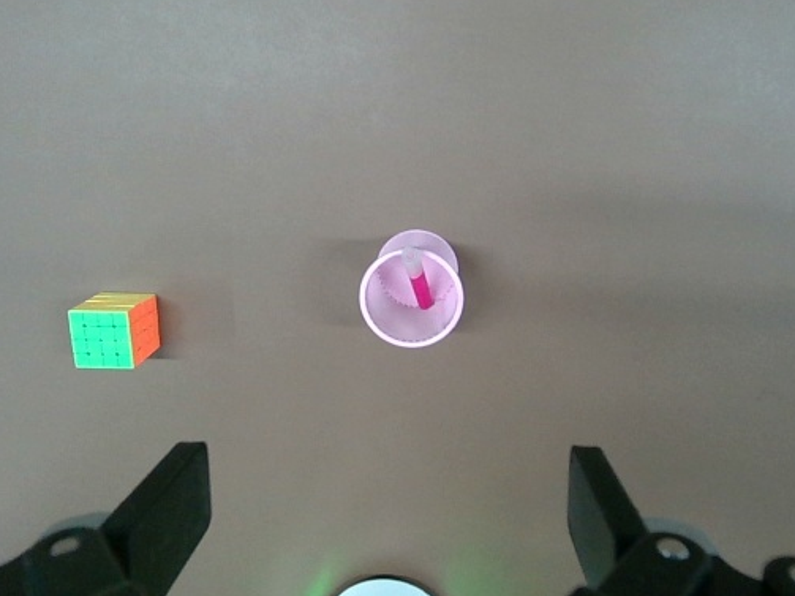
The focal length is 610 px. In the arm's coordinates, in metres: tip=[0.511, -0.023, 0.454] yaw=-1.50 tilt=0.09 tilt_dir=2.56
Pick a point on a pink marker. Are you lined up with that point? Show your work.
Pink marker: at (411, 256)
Going straight down, the gripper lands at: (438, 258)
Gap right in the image ≈ -0.023 m
Gap up in the image ≈ 0.000 m
Image right, in the arm's axes = (cos(yaw), sin(yaw)) = (cos(-1.50), sin(-1.50)) = (0.071, -0.997)
Image up, in the arm's axes = (-sin(yaw), cos(yaw)) = (0.997, 0.071)
Move = gap right · image right + gap up · image up = -0.023 · (0.071, -0.997) + 0.000 · (0.997, 0.071) = (-0.002, 0.023) m
Target = tip + move = (0.511, -0.023) + (-0.002, 0.023) = (0.509, 0.000) m
Length of the move = √((-0.002)² + 0.023²) = 0.023 m
Lined up (within 0.02 m)? 0.023 ≥ 0.02, so no
